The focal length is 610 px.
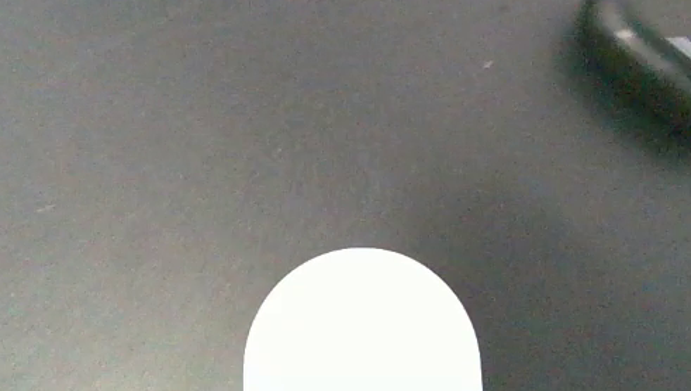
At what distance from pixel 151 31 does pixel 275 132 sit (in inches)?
2.19

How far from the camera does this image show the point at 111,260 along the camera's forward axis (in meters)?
0.18

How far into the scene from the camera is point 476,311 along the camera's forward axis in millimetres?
176

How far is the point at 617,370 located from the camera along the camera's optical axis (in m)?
0.17

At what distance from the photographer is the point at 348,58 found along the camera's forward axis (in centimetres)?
19.6

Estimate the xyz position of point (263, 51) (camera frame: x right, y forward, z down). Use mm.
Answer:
(-27, 197, -47)

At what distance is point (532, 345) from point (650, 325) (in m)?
0.04

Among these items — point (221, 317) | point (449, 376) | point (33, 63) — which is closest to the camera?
point (449, 376)

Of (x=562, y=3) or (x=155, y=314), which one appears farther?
(x=562, y=3)

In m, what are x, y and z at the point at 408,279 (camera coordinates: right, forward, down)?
(0.011, 0.108, 0.015)

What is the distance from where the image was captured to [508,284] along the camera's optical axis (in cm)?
17.7

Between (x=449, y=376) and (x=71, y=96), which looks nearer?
(x=449, y=376)

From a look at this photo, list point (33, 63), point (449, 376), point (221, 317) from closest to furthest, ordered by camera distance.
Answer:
1. point (449, 376)
2. point (221, 317)
3. point (33, 63)

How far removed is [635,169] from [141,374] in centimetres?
15.8

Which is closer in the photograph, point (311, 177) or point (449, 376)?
point (449, 376)

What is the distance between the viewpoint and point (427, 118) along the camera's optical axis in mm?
190

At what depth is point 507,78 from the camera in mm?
193

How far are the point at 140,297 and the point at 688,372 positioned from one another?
0.16 meters

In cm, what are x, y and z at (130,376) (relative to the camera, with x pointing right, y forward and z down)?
(-6.0, 17.3, 5.0)

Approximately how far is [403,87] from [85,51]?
0.10 metres

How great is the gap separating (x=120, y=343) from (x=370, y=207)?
3.21 inches

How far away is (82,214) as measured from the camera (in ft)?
0.61

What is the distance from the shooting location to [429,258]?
180 mm
